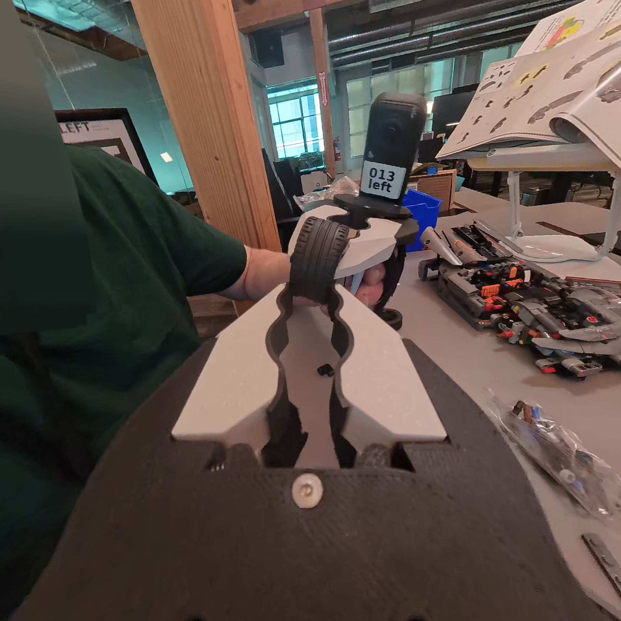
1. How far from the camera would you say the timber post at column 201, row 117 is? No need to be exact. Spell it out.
Sixty-six centimetres
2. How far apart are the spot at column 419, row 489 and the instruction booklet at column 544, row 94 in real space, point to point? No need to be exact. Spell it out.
Sixty-one centimetres
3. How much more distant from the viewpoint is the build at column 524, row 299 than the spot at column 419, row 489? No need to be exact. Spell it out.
Twenty-six centimetres
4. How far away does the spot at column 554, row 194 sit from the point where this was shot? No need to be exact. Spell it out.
Ninety-five centimetres
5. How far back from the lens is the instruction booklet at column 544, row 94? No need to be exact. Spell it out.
Forty centimetres
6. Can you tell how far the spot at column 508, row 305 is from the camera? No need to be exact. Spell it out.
Thirty-one centimetres
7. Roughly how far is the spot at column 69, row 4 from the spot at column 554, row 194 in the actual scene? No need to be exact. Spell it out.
Four hundred six centimetres
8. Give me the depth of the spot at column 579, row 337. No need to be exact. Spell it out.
Twenty-four centimetres
